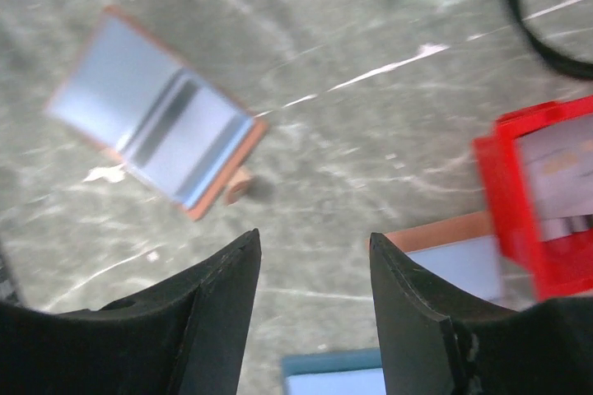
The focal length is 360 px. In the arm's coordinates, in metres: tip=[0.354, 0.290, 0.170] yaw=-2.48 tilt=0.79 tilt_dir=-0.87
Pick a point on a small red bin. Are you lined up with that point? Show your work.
Small red bin: at (585, 261)
Spot straight below the gripper: (328, 203)
Error right in the picture ≈ 0.183 m
Error up in the picture ≈ -0.036 m
Picture right, in the arm's axes = (cos(yaw), sin(yaw)) = (cos(-2.48), sin(-2.48)) = (-0.789, -0.614)
Picture up, in the arm's axes = (-sin(yaw), cos(yaw)) = (0.614, -0.789)
Move = error right · picture right + error up · picture up = 0.183 · (-0.789, -0.614) + (-0.036) · (0.614, -0.789) = (-0.166, -0.084) m
Goal = tip + move = (0.354, 0.290) + (-0.166, -0.084) = (0.188, 0.206) m
Length of the move = √((-0.166)² + (-0.084)²) = 0.186 m
Lined up (within 0.02 m)? 0.186 ≥ 0.02, so no
